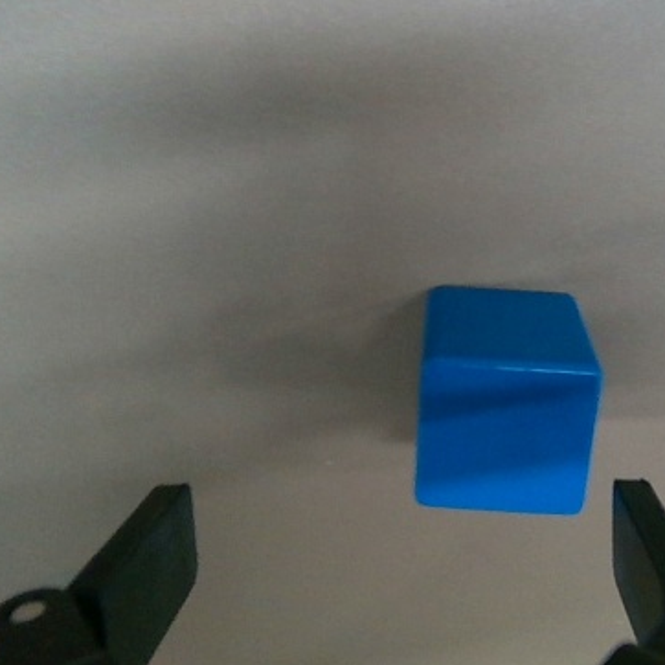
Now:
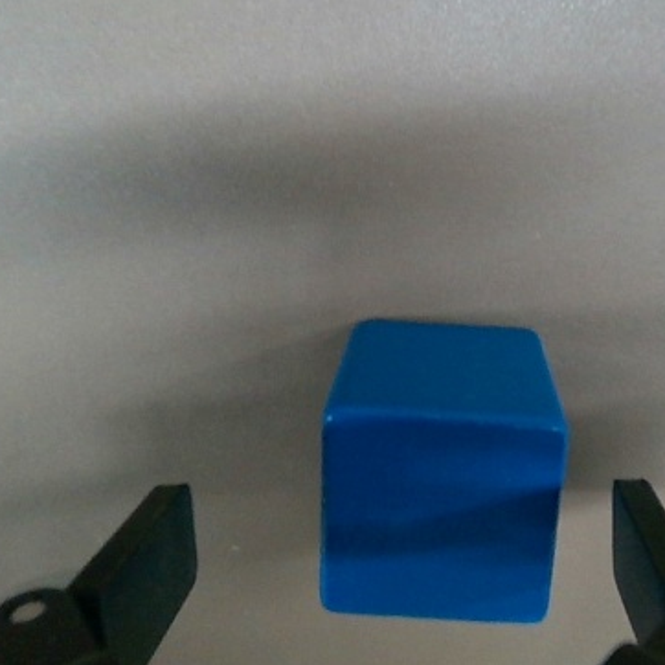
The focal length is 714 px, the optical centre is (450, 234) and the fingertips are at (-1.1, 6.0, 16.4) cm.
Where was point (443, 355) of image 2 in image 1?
[502, 315]
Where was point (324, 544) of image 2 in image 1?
[417, 455]
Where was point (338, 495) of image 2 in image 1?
[431, 421]
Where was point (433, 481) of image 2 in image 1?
[502, 412]
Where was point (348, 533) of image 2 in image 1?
[436, 449]
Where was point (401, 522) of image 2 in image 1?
[477, 440]
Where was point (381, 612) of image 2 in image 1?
[460, 504]
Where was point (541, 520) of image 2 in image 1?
[581, 443]
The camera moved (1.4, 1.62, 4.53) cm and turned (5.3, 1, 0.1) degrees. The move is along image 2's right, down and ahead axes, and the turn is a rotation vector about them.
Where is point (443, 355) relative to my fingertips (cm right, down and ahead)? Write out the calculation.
In image 1: (502, 315)
Lens distortion: small
Corrected for the turn = (502, 315) rotated by (-5.3, -1, -0.1) degrees = (490, 383)
Parallax in x = 490 - 443 = 47 px
Pixels from centre = 490 - 450 = 40 px
Depth = (focal length * move right - pixels from centre * move ahead) / parallax = (714 * 1.4 - 40 * 4.53) / 47 = (999.6 - 181.2) / 47 = 818.4 / 47 = 17.4 cm
Right of the camera = (x - centre x) * depth / focal length = (443 - 450) * 17.4 / 714 = -0.2 cm
Down from the camera = (y - centre y) * depth / focal length = (355 - 234) * 17.4 / 714 = 2.9 cm
From the fingertips = (right, down, depth) - fingertips = (-0.2, 2.9, 17.4) - (-1.1, 6.0, 16.4) = (0.9, -3.1, 1.0) cm
Between the fingers? no
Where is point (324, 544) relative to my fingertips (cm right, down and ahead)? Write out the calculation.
In image 1: (417, 455)
Lens distortion: small
Corrected for the turn = (417, 455) rotated by (-5.3, -1, -0.1) degrees = (404, 530)
Parallax in x = 404 - 324 = 80 px
Pixels from centre = 404 - 450 = -46 px
Depth = (focal length * move right - pixels from centre * move ahead) / parallax = (714 * 1.4 - (-46) * 4.53) / 80 = (999.6 - (-208.38)) / 80 = 1207.98 / 80 = 15.1 cm
Right of the camera = (x - centre x) * depth / focal length = (324 - 450) * 15.1 / 714 = -2.7 cm
Down from the camera = (y - centre y) * depth / focal length = (544 - 234) * 15.1 / 714 = 6.6 cm
From the fingertips = (right, down, depth) - fingertips = (-2.7, 6.6, 15.1) - (-1.1, 6.0, 16.4) = (-1.6, 0.6, -1.3) cm
Between the fingers? yes
